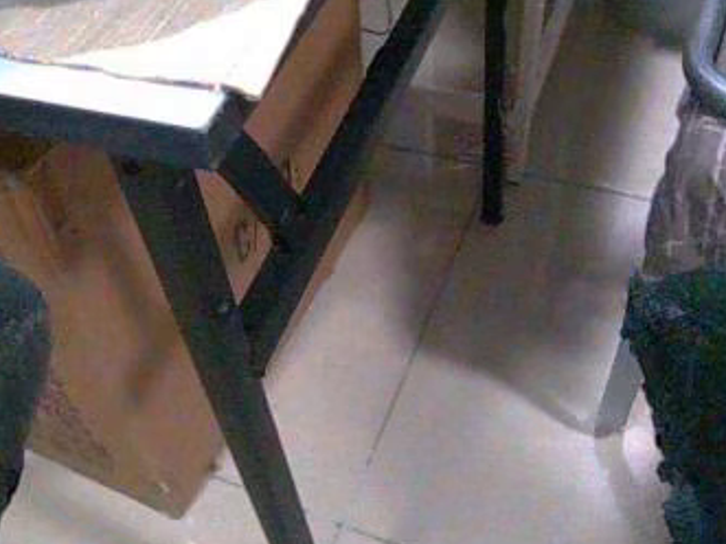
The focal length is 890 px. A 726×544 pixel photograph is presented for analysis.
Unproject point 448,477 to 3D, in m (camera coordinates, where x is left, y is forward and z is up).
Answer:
(-0.085, 0.929, -0.210)

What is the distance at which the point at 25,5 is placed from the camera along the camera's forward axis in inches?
11.98

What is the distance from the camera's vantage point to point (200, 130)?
25.9cm

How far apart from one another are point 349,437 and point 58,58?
726 mm

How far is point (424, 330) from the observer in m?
1.033

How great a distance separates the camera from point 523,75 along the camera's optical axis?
40.73 inches

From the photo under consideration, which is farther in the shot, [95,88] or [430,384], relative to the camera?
[430,384]

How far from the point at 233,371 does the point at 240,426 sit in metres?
0.054

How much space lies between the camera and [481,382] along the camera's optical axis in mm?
987

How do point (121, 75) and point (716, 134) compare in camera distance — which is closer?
point (121, 75)

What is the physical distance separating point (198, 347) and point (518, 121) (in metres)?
0.696

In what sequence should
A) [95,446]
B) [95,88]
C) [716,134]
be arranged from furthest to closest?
[95,446], [716,134], [95,88]

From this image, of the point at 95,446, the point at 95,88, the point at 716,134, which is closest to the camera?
the point at 95,88

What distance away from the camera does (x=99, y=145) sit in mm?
280

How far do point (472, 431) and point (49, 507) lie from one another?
458 mm

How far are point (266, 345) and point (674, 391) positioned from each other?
43.8 centimetres

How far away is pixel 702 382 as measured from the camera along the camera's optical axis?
0.089 metres

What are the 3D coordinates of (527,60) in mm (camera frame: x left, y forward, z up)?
(-187, 1027, 243)

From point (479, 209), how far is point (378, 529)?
0.433 meters

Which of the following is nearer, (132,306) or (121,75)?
(121,75)

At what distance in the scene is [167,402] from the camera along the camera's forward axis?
0.822 metres

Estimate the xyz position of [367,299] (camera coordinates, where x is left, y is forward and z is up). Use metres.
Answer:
(-0.003, 1.064, -0.032)

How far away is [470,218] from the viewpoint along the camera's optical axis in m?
1.133
